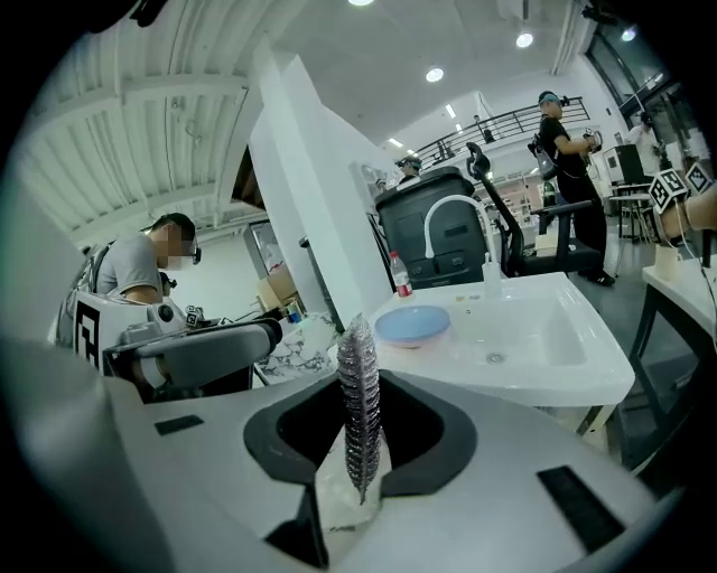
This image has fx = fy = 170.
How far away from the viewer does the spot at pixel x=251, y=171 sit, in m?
1.913 meters

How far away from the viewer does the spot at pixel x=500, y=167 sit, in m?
3.136 meters

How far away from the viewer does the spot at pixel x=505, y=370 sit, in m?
0.281 meters

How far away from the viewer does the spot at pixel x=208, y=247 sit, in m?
2.785 meters

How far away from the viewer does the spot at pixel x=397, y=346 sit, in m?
0.477 meters

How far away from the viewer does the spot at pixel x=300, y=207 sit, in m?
0.749 meters

